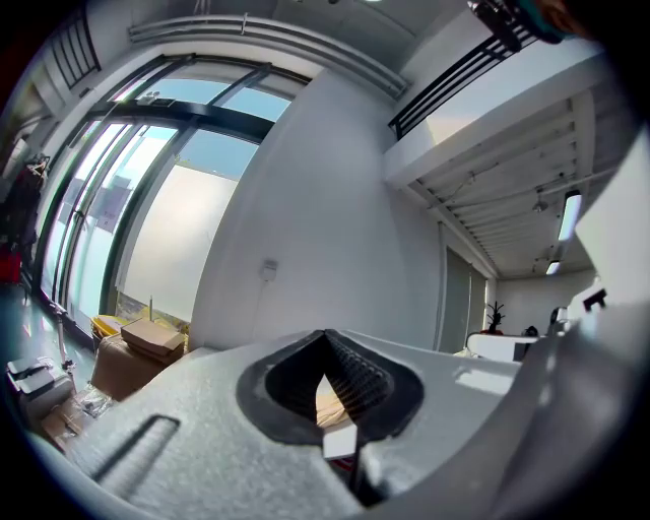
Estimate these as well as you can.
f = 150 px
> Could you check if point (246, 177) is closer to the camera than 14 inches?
No.
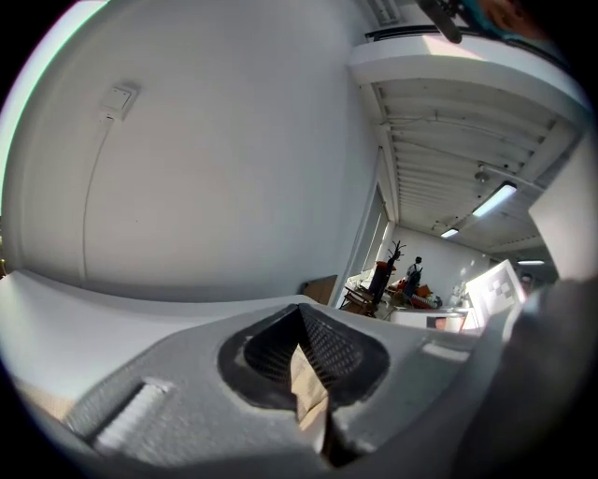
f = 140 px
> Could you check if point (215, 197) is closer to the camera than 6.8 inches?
No.
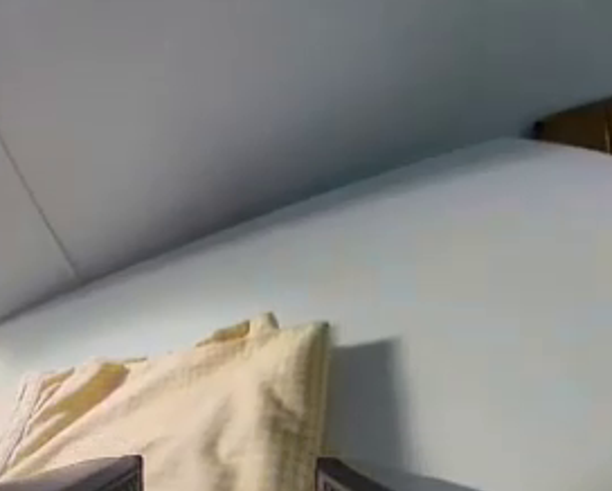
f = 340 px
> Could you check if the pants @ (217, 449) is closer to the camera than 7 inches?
Yes.
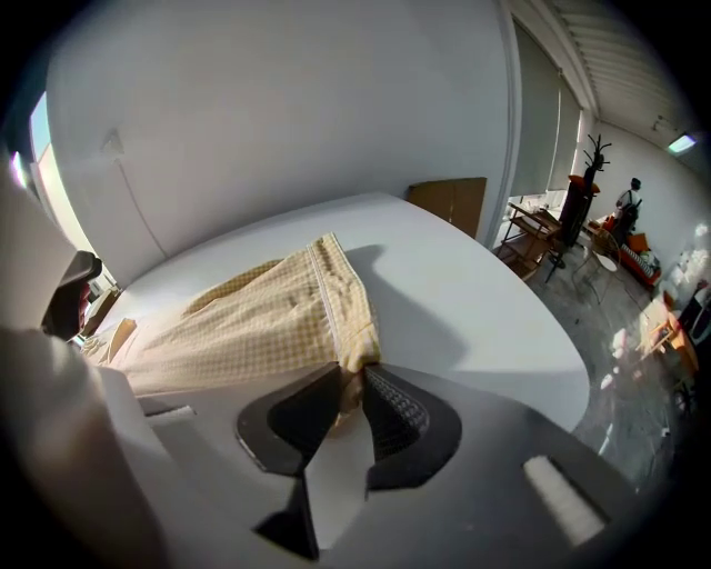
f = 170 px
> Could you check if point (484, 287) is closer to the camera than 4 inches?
No.
